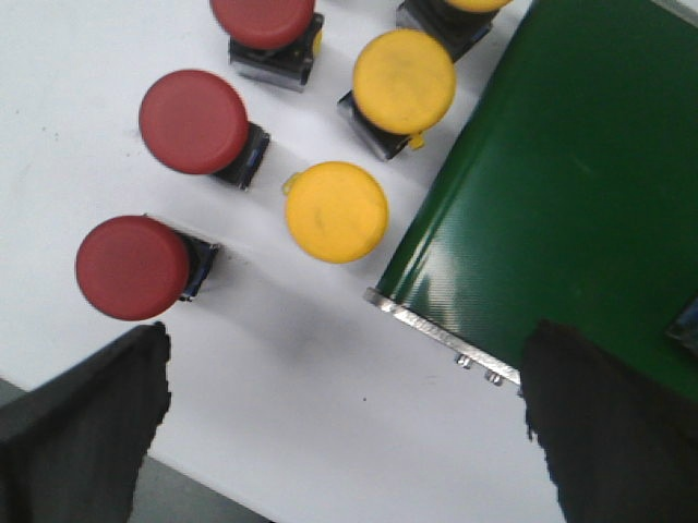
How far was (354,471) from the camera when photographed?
0.273 meters

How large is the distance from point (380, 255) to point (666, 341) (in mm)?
128

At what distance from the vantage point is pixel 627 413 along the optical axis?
8.1 cm

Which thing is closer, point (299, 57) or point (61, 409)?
point (61, 409)

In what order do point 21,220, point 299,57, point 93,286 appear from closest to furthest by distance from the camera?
1. point 93,286
2. point 299,57
3. point 21,220

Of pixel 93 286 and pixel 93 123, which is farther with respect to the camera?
pixel 93 123

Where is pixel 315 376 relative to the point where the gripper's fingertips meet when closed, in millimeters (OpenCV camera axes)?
(-17, 36, 155)

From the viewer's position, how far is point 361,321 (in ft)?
0.893

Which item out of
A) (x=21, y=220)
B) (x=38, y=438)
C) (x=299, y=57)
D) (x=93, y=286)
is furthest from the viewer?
(x=21, y=220)

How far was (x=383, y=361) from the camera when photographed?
273 mm

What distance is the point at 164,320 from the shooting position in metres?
0.267

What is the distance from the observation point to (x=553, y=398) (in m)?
0.104

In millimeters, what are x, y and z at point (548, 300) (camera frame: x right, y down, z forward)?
(75, 23, 205)

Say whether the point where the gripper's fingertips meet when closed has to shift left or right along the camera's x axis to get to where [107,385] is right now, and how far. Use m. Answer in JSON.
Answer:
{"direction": "left", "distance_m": 0.038}

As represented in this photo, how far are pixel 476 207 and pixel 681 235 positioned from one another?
0.080 metres

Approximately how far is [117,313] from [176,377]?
0.087 meters

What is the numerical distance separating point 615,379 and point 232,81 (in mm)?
229

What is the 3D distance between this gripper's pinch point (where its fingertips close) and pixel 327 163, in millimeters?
101

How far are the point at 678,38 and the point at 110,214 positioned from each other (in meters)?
0.257

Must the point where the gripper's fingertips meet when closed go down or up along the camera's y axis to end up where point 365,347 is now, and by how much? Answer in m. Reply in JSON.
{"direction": "down", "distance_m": 0.022}

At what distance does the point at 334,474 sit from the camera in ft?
0.894

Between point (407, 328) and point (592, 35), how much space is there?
0.154 metres

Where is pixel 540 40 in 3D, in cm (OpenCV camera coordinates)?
(7.2, -7.5, 20.5)

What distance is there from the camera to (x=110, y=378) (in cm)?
8.8

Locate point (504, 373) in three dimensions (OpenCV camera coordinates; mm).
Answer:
(58, 50, 203)

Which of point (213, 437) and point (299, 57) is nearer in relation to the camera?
point (299, 57)

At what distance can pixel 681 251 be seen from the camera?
0.207m
